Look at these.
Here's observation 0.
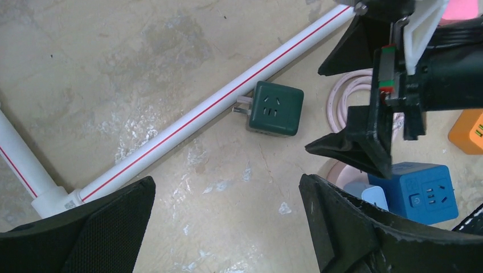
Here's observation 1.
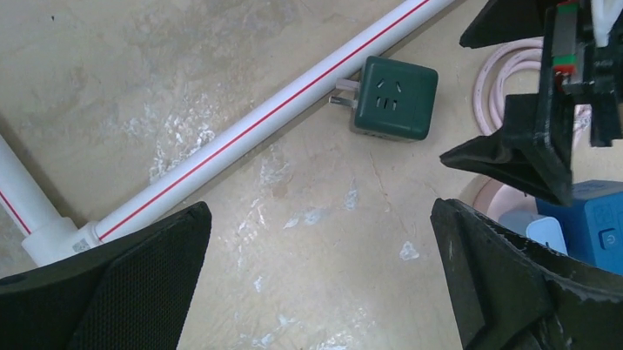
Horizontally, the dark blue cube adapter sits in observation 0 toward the right.
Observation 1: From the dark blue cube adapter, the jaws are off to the left as seen in the photo.
